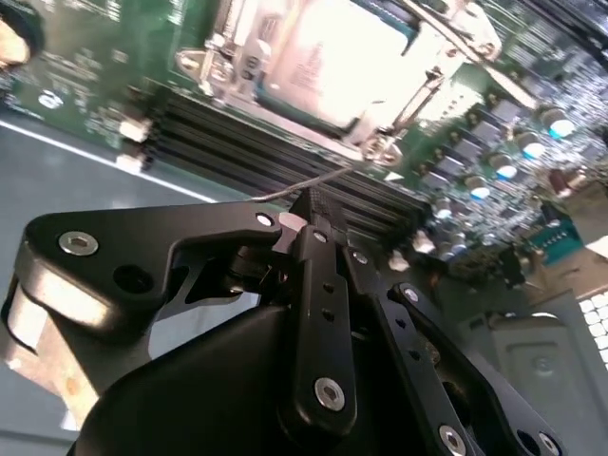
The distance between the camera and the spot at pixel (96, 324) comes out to 6 centimeters.
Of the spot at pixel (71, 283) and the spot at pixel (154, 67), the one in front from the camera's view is the spot at pixel (71, 283).
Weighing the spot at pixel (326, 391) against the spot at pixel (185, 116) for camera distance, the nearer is the spot at pixel (326, 391).
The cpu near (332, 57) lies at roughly 13 centimeters from the camera.
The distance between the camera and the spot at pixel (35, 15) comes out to 14 centimeters.
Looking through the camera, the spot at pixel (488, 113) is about 15 centimeters away.
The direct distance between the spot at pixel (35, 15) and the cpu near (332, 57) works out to 11 centimeters.
